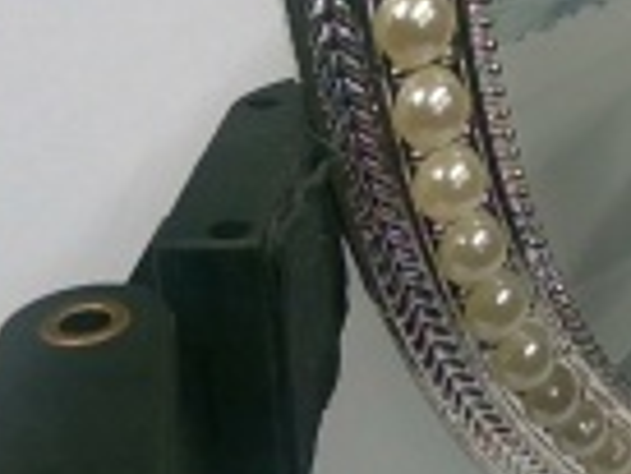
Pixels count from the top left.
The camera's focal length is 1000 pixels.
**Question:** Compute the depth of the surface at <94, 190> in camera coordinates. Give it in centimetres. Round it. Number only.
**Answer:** 21

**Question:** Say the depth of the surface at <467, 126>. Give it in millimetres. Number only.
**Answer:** 84

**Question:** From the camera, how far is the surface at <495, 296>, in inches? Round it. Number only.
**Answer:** 4

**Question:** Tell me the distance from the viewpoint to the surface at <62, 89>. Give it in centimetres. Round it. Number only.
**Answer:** 23

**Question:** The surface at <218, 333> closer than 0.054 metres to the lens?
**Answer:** No

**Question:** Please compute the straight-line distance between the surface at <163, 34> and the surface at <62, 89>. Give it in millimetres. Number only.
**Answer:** 26

